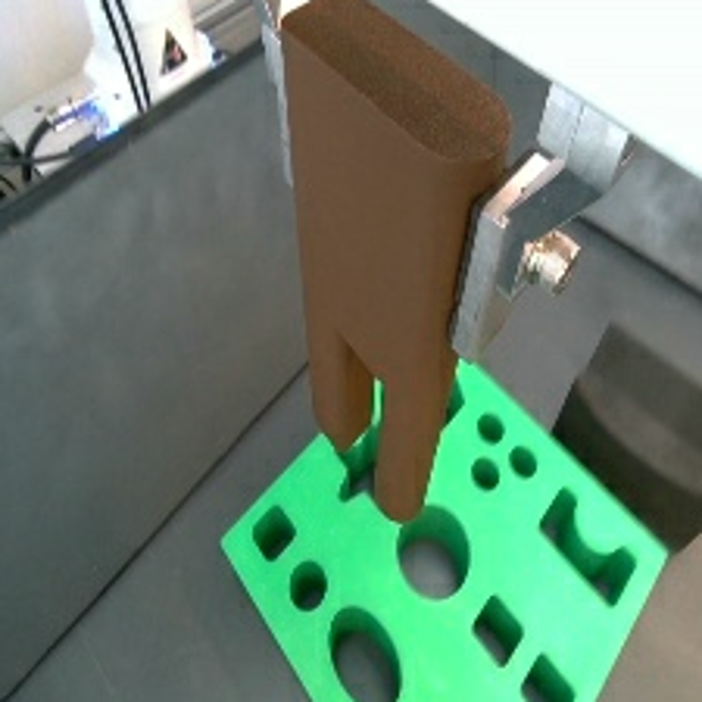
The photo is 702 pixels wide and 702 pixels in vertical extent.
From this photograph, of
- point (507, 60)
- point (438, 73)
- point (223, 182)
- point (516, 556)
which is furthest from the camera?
point (507, 60)

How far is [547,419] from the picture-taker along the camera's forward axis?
45.8 cm

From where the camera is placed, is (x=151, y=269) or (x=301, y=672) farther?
(x=151, y=269)

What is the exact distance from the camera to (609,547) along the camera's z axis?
350mm

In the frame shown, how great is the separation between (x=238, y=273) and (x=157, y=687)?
0.257 m

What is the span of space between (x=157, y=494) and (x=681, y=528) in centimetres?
42.4

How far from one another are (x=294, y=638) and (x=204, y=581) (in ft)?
0.351

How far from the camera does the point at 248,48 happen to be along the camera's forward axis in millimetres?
460

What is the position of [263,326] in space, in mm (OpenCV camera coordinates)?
(-82, -18, 460)

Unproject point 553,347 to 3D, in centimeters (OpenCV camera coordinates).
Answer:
(20.7, -0.2, 49.6)

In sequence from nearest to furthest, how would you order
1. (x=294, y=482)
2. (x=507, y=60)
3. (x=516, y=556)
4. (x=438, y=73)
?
1. (x=438, y=73)
2. (x=516, y=556)
3. (x=294, y=482)
4. (x=507, y=60)

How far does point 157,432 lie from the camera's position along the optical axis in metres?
0.410

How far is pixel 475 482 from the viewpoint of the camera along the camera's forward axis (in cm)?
40.8

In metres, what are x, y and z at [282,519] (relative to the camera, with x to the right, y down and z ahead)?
(-0.054, 0.100, 0.389)

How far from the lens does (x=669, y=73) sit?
0.063 metres

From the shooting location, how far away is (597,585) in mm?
382

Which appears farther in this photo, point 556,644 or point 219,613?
point 219,613

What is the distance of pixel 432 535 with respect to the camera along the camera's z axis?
40.0 centimetres

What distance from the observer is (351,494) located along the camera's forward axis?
429mm

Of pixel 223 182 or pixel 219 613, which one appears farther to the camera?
pixel 223 182

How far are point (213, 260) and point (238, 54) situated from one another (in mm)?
151

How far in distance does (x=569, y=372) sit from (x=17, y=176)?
0.747m

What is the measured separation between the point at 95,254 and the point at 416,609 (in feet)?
1.030
